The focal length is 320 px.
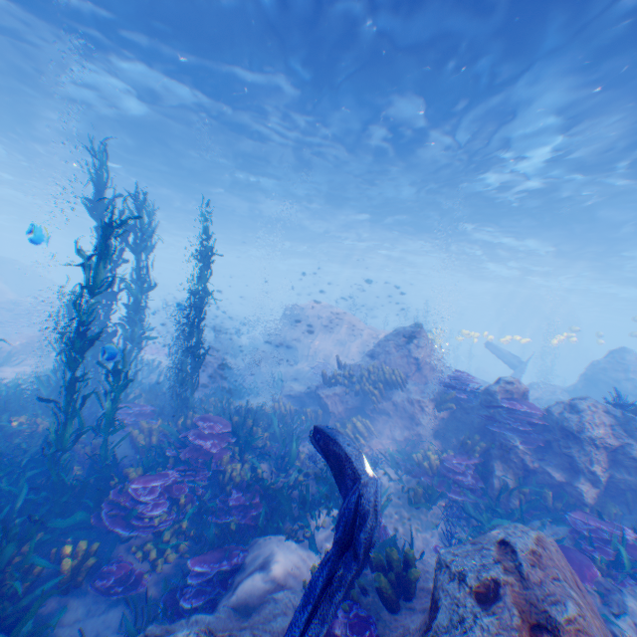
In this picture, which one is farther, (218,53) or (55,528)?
(218,53)

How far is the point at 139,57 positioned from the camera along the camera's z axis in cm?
1123

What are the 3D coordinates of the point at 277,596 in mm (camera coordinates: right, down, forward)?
(-600, 4040, 4625)

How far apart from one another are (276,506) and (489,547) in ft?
16.2

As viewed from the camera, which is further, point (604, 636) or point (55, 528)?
point (55, 528)

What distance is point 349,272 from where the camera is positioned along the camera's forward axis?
168 feet

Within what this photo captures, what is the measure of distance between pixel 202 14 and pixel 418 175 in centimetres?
1172

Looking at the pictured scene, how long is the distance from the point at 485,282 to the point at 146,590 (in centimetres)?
4794

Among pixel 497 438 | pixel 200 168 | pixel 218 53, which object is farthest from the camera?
pixel 200 168

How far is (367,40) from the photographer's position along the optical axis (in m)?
9.38

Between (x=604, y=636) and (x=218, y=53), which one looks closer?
(x=604, y=636)

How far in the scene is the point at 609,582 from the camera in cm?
530

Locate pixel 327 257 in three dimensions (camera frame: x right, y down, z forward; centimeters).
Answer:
(124, -801, 4169)

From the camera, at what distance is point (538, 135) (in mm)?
12570

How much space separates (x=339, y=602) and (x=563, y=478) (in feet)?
22.0

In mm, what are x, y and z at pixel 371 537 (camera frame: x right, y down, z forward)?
(614, 2531, 3674)

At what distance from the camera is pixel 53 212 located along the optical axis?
1454 inches

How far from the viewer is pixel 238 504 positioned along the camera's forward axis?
6.84m

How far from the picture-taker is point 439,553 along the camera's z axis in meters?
3.76

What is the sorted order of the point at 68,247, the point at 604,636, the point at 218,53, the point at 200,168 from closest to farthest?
the point at 604,636
the point at 218,53
the point at 200,168
the point at 68,247

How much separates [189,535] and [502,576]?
557cm

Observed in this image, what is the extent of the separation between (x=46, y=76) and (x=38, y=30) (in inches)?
112

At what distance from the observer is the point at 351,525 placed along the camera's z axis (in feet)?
11.2
